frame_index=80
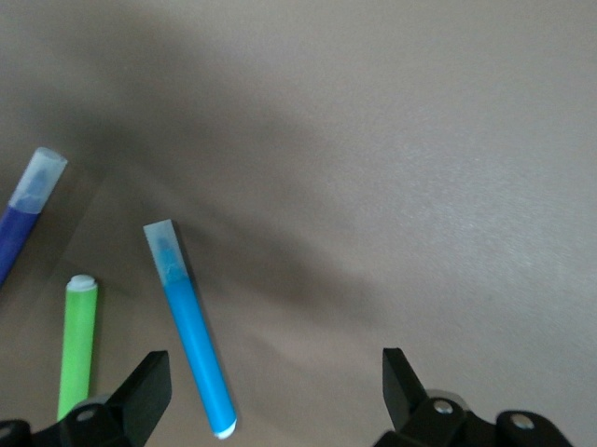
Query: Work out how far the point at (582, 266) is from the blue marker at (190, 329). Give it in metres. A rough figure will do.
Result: 0.22 m
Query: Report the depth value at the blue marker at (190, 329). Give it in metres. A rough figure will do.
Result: 0.20 m
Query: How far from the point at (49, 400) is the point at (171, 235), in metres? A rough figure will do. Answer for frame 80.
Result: 0.14 m
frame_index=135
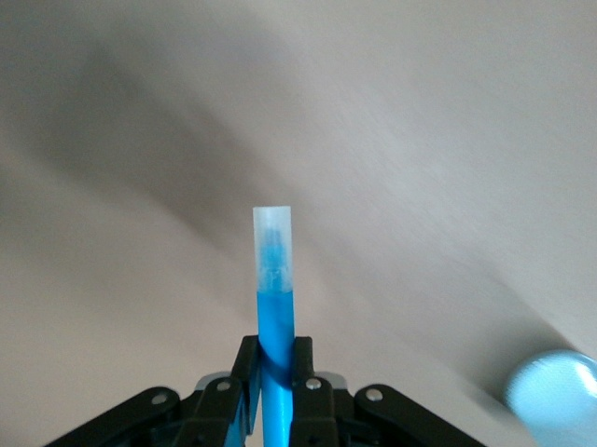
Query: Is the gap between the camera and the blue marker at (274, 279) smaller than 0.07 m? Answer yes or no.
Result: No
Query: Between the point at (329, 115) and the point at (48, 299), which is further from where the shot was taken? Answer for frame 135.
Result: The point at (48, 299)
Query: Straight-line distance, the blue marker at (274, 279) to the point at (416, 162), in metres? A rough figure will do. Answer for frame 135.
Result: 0.15 m
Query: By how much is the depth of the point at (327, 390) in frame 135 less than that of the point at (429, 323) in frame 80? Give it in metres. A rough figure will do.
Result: 0.09 m
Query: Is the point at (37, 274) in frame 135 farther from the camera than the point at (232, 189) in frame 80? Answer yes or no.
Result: Yes
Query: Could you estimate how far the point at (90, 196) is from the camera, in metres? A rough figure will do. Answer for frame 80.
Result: 0.21 m
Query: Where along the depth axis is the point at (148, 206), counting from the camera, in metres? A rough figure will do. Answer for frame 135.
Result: 0.25 m
